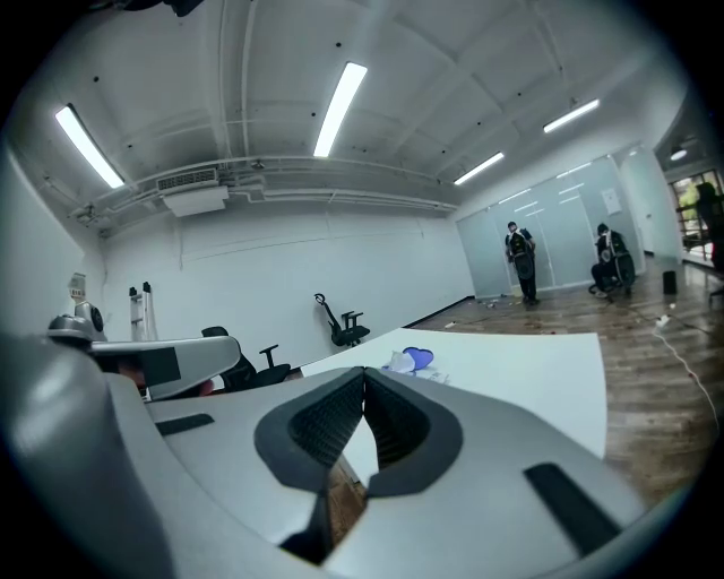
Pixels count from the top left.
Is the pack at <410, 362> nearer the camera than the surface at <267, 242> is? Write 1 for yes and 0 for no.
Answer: 1
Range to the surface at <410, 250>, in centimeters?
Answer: around 368 cm
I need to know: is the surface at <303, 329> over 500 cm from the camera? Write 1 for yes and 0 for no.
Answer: 0
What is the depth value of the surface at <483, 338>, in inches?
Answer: around 20 in
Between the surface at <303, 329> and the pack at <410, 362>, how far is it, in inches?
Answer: around 95 in
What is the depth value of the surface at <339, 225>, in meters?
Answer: around 3.06 m
